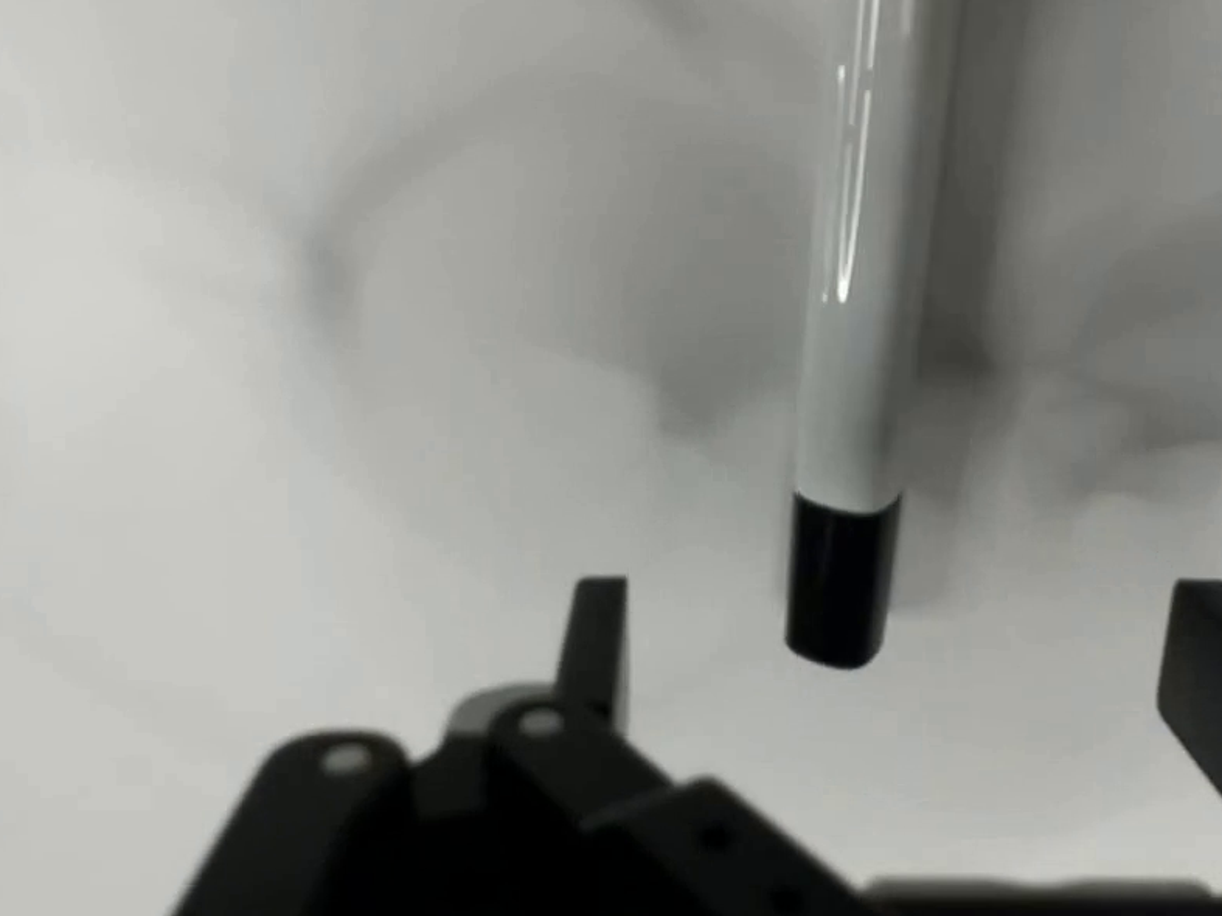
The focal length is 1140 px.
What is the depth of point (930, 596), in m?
0.216
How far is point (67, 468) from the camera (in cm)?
23.9
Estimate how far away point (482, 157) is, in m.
0.187
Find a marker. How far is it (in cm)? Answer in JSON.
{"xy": [892, 70], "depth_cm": 16.7}
